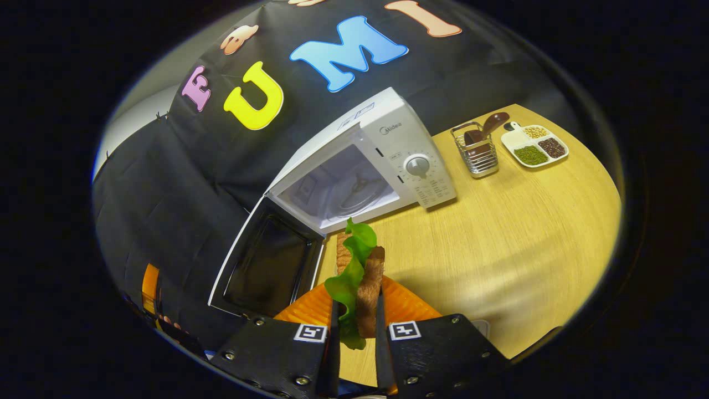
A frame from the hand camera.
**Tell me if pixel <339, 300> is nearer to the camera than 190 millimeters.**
Yes.

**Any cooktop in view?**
No.

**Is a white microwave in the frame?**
Yes.

